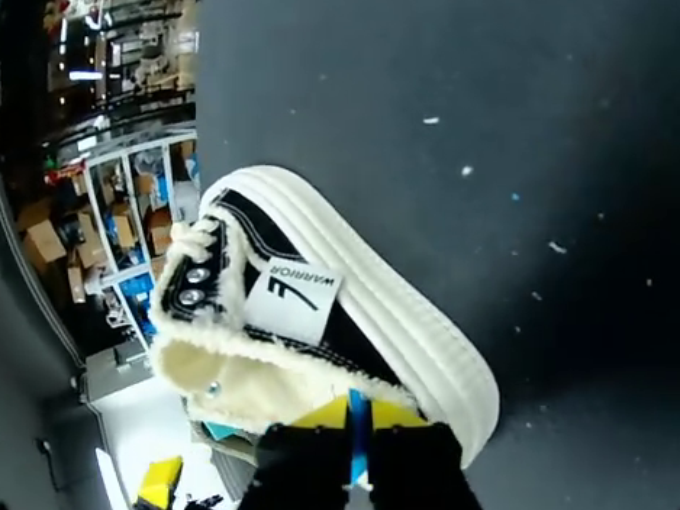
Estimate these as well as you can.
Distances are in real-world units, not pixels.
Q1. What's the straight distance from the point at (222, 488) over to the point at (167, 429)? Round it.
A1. 1.0 meters

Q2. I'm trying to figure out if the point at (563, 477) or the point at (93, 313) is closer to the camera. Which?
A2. The point at (563, 477)

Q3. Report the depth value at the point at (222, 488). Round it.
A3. 2.3 meters

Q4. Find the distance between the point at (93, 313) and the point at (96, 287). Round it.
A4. 1.0 meters

